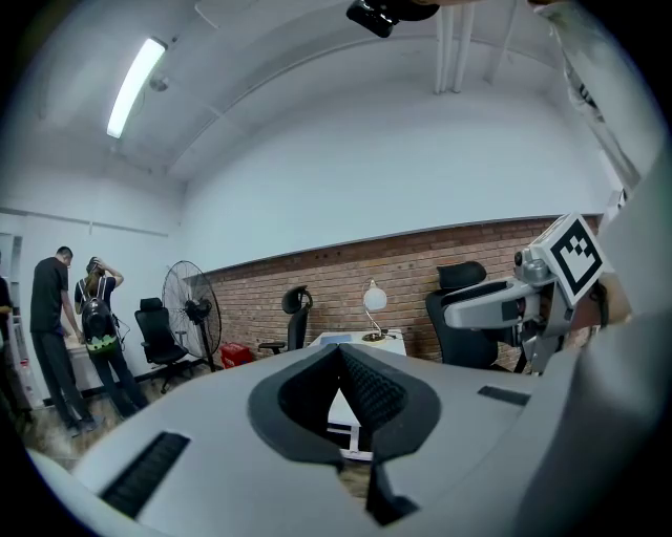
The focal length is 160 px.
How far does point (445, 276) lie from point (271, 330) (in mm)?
1583

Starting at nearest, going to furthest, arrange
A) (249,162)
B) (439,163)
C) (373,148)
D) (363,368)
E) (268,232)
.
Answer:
(363,368), (439,163), (373,148), (268,232), (249,162)

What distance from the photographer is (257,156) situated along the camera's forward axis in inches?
56.39

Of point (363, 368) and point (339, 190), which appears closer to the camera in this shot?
point (363, 368)

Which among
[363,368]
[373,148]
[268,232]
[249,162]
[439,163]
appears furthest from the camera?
[249,162]

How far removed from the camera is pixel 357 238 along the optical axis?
109.8 cm

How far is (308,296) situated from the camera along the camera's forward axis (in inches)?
42.41

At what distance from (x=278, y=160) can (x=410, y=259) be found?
4.959 feet

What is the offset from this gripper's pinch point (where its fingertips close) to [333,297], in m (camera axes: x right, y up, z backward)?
(-0.050, -0.191, -1.177)

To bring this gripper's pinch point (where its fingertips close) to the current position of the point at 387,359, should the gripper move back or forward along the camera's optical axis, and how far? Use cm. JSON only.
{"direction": "back", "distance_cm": 2.8}

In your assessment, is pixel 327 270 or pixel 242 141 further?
pixel 242 141

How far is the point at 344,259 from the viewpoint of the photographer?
126.8cm

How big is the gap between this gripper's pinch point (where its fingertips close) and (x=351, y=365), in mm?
21

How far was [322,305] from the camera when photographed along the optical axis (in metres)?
1.312

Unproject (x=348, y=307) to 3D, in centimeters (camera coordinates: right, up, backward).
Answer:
(7.7, -32.3, -124.6)

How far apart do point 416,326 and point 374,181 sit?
3.676 ft

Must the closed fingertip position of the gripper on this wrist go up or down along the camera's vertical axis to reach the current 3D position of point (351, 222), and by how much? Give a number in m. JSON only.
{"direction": "up", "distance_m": 0.377}

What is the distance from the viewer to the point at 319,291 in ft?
4.351

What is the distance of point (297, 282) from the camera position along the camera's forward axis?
1393 mm

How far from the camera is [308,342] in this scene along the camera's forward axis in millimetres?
1339

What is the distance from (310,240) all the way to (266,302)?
2.675 ft

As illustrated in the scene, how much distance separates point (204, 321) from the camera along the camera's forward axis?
1071 mm

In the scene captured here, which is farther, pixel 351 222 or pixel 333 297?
pixel 333 297

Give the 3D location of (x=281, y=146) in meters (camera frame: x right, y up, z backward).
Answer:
(-0.575, 1.240, -1.330)

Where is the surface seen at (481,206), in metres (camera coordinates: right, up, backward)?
(0.989, 0.428, -0.835)

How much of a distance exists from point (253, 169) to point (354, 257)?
1.458 metres

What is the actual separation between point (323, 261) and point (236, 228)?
103.9 centimetres
